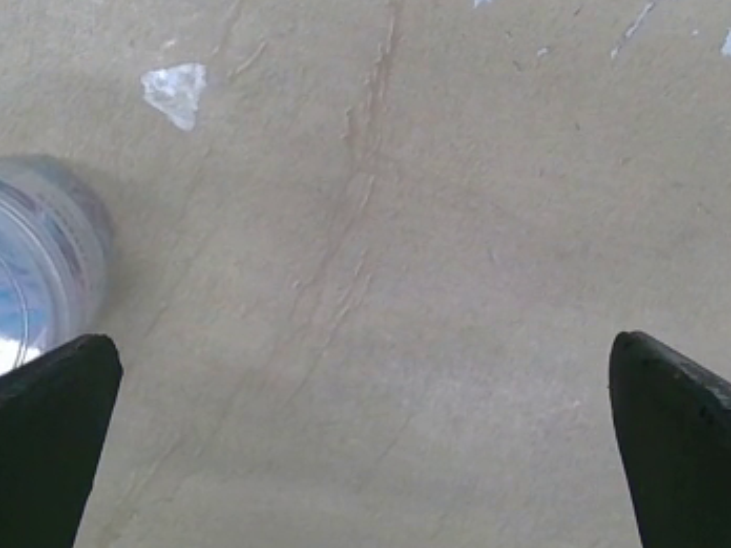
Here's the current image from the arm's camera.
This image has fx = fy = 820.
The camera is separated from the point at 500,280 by 231 millimeters.
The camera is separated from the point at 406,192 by 223 millimeters.
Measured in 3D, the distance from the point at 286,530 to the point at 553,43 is 160 millimeters.
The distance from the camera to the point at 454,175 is 223 millimeters.
